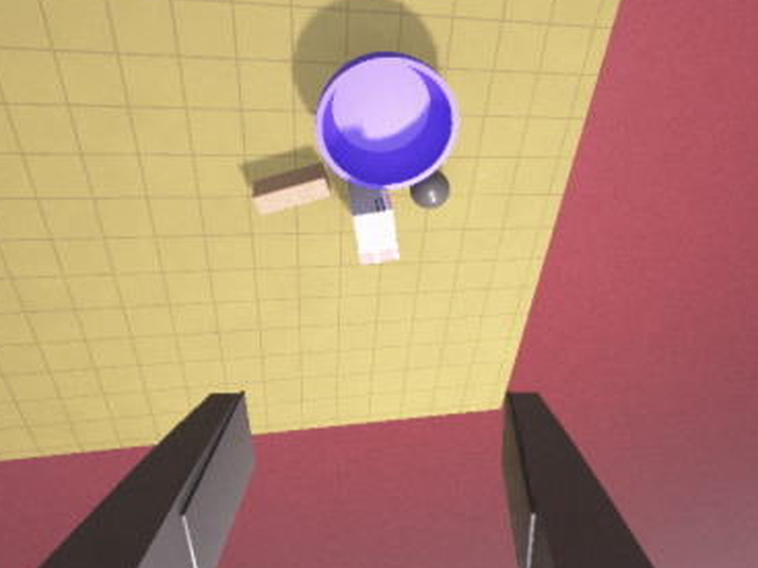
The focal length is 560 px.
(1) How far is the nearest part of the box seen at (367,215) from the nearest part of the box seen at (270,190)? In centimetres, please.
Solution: 1.5
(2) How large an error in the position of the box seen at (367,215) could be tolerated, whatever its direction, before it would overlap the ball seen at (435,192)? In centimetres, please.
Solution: 2.1
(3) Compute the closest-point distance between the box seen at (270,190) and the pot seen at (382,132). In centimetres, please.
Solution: 1.7
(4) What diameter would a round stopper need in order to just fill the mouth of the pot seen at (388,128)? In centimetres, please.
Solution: 9.7
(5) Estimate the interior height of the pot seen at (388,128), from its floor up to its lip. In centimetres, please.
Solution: 3.7
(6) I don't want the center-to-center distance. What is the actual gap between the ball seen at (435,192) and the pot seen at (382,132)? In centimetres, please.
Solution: 1.3
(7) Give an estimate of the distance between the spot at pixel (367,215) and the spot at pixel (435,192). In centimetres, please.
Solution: 7.1
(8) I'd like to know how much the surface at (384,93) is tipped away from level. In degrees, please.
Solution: 0
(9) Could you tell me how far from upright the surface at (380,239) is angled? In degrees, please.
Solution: 90
